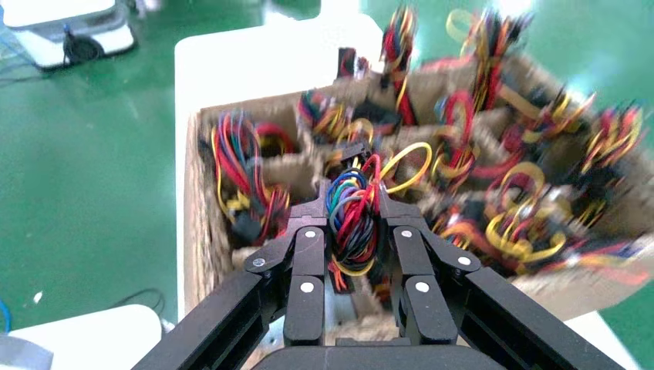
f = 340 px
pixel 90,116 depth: 5.6 ft
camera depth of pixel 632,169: 1.0 ft
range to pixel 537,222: 0.8 ft
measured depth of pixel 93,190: 4.7 ft
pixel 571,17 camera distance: 7.6 ft
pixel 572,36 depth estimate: 7.1 ft
